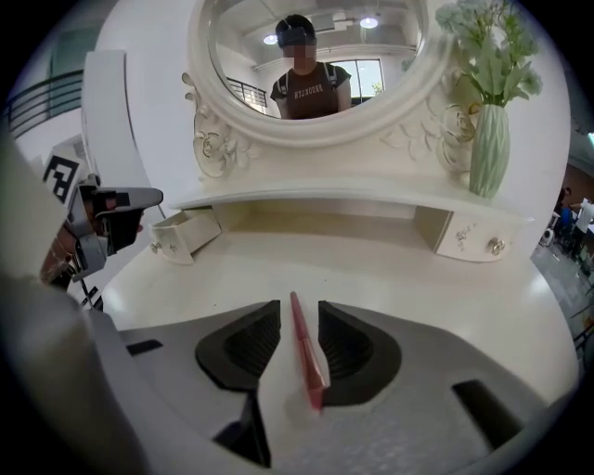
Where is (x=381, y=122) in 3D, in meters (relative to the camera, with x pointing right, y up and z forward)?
(0.127, 0.169, 0.161)

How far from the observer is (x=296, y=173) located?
269mm

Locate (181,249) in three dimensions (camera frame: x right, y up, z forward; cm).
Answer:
(-19.9, -2.7, 19.5)

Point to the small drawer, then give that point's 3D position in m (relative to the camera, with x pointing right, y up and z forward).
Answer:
[181,234], at (-0.195, -0.001, 0.192)

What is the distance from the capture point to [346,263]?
17.5cm

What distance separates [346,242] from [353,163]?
142mm

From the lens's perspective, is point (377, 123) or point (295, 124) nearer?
point (377, 123)

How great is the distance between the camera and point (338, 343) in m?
0.072

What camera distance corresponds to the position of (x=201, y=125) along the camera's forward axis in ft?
0.836

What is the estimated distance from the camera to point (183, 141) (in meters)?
0.347

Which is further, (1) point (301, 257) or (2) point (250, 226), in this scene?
(2) point (250, 226)

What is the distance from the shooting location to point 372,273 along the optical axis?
0.156 m

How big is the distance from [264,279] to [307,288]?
5.6 cm

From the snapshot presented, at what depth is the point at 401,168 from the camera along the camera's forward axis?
0.200 meters

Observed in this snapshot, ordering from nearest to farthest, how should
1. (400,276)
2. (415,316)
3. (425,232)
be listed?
1. (415,316)
2. (400,276)
3. (425,232)

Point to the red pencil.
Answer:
(303, 353)

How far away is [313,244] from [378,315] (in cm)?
15.2

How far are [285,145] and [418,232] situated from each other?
287mm

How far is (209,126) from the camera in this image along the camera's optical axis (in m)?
0.253

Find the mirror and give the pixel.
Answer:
(380, 74)
